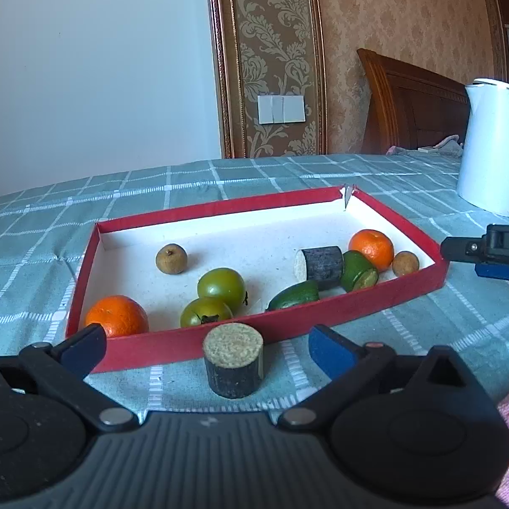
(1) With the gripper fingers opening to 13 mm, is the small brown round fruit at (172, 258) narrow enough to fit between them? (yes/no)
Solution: No
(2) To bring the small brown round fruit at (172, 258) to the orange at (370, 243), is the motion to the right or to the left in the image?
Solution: Right
